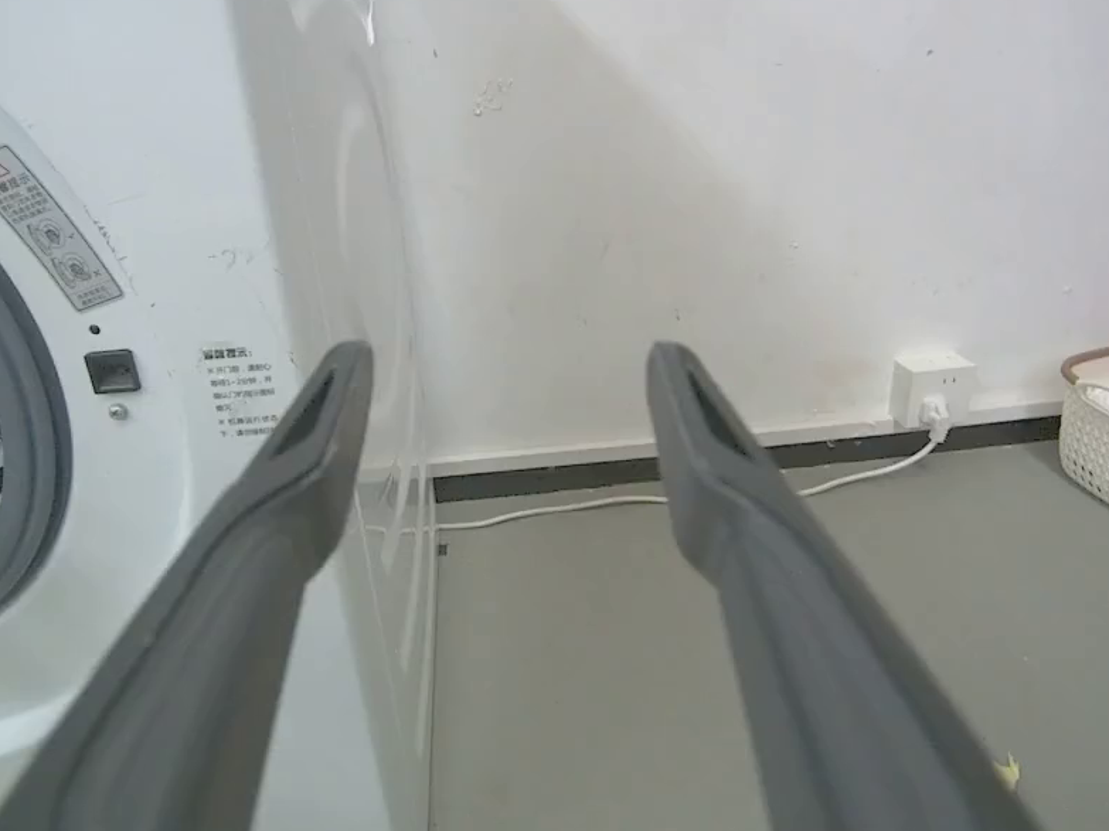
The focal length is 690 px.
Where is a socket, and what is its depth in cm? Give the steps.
Location: (926, 370)
Opposite edges: (891, 389), (975, 389)
Apparent span = 975 − 891 = 84 px
True span ≈ 10.8 cm
Distance from the camera = focal length × true span / apparent span = 690 × 10.8 / 84 = 88.7 cm
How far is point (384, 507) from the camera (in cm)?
50.4
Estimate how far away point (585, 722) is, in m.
0.655
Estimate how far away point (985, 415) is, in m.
0.962
